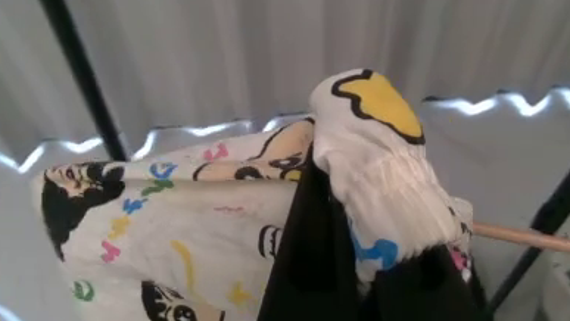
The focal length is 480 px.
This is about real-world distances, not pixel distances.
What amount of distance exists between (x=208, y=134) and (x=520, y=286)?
104.2cm

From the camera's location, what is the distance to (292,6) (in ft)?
4.228

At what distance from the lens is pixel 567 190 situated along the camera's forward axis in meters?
0.790

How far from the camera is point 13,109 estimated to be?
1460mm

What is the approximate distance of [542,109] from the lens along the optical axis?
5.519 feet

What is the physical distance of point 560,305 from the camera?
0.852m

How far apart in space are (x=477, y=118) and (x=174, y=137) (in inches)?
41.41

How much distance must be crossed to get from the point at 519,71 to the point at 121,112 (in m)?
1.324

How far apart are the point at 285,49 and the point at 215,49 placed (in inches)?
7.96

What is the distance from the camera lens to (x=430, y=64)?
1517 millimetres

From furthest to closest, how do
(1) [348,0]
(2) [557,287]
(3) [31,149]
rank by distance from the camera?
(3) [31,149] → (1) [348,0] → (2) [557,287]

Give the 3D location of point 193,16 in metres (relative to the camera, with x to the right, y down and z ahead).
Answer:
(-0.241, -0.379, 1.276)

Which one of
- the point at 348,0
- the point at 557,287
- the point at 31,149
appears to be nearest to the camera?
the point at 557,287

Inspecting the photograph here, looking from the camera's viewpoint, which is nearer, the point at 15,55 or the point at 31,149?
the point at 15,55

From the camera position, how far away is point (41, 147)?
1590 millimetres

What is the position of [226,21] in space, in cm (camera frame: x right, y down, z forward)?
(-15.7, -37.1, 128.8)

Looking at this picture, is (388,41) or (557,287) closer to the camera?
(557,287)

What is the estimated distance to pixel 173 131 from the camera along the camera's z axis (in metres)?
1.622

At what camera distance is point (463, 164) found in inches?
61.11

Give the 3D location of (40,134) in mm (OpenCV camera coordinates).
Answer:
(-787, -81, 1571)

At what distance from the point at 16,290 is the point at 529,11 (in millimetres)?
1671

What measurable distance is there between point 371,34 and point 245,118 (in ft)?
1.620

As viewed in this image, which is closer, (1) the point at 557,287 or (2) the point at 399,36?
(1) the point at 557,287
